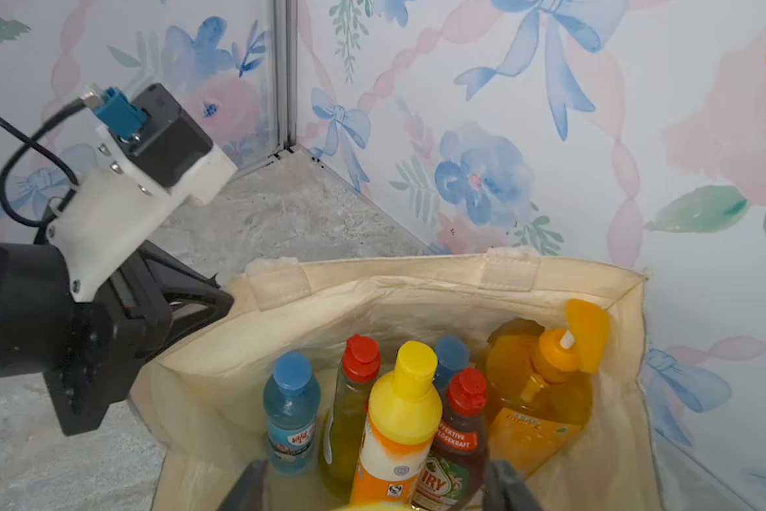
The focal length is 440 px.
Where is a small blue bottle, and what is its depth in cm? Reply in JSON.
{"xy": [292, 390], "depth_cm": 36.5}
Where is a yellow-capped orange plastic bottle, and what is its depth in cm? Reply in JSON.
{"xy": [541, 369], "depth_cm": 36.1}
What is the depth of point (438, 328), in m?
0.420
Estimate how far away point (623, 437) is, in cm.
30.1
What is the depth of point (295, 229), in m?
0.697
